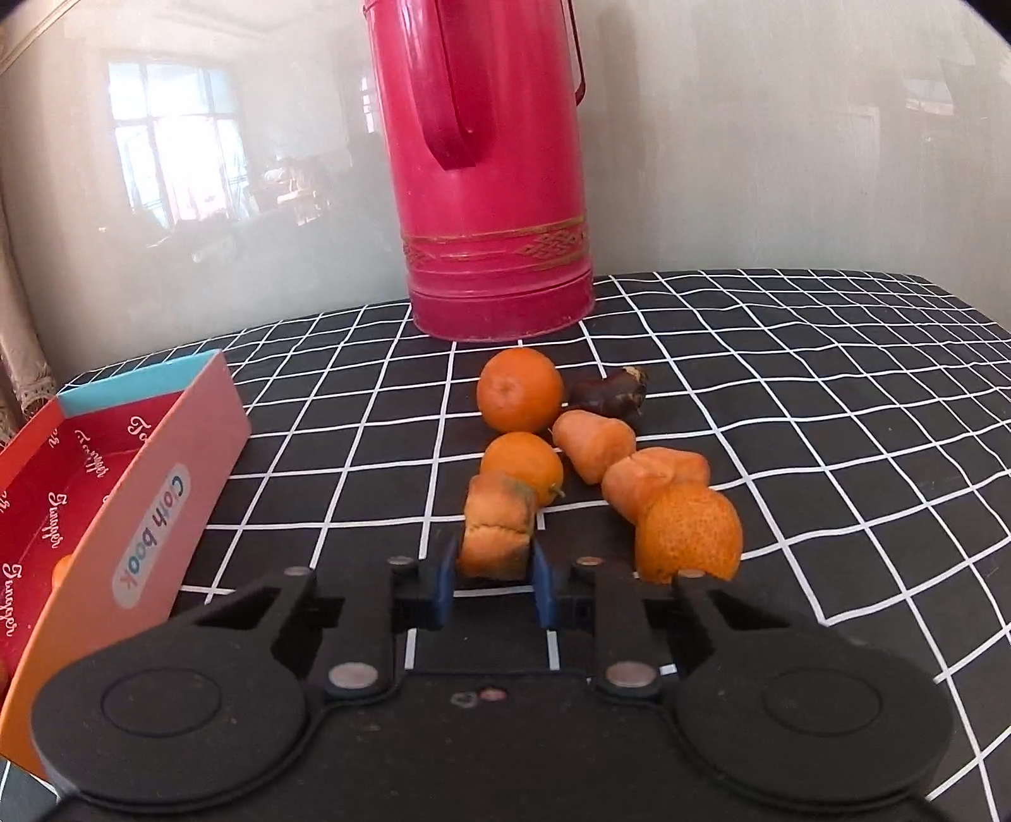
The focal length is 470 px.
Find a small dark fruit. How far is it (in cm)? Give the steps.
Position in the image: (616, 392)
Opposite edges: (567, 393), (646, 393)
Size in the image = 646 − 567 = 79 px
Real size ≈ 3.6 cm
Depth = focal length × real size ÷ size in the image = 470 × 3.6 ÷ 79 = 21.4 cm
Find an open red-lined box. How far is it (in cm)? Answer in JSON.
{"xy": [184, 456], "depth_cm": 18.0}
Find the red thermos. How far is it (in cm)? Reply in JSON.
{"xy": [490, 170], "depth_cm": 25.7}
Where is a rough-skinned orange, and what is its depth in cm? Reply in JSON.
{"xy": [688, 535], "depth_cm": 12.5}
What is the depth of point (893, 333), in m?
0.28
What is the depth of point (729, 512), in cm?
12.9
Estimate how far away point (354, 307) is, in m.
0.42
